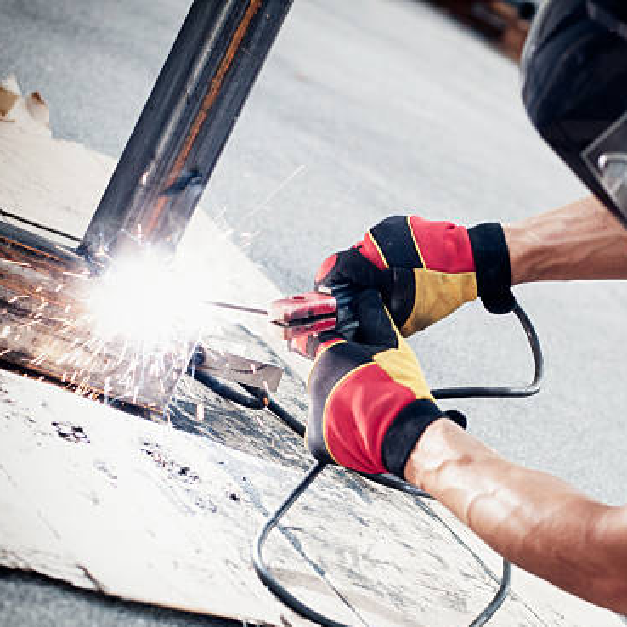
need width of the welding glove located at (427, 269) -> 10.0 cm.
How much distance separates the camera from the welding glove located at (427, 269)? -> 110.0 cm.
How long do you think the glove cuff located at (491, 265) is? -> 8.9 cm.
